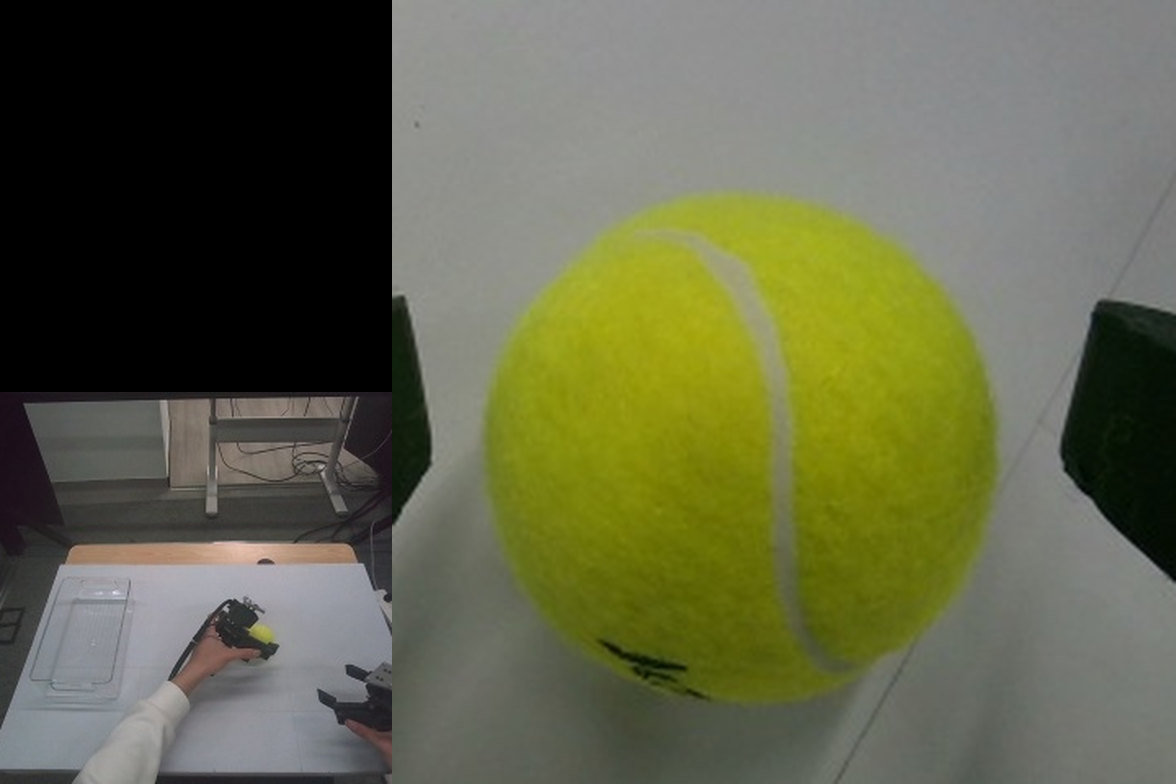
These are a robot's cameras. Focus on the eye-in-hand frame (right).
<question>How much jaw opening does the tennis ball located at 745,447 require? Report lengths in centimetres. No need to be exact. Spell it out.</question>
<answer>six centimetres</answer>
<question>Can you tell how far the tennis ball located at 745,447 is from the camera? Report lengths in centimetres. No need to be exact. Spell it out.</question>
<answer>seven centimetres</answer>
